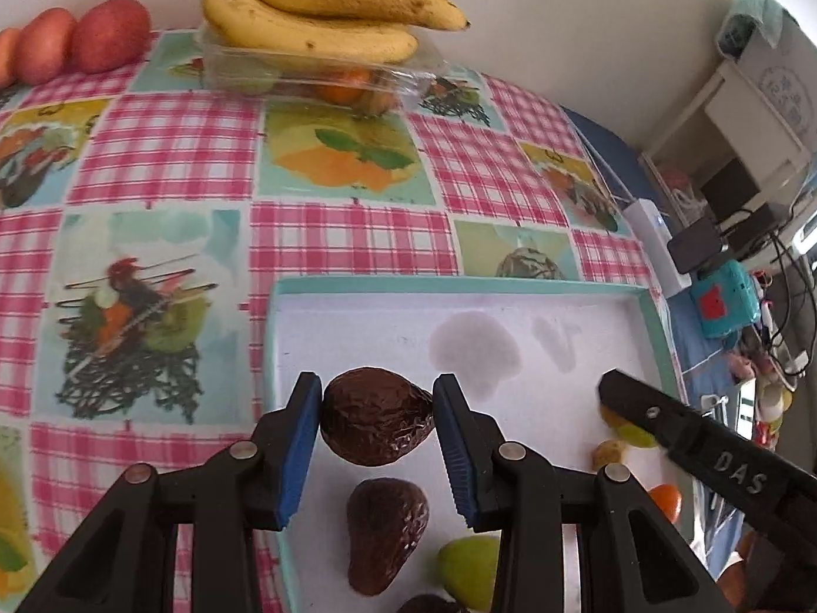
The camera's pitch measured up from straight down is 31 degrees.
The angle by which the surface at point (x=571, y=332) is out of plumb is 89 degrees.
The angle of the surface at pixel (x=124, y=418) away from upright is 90 degrees.
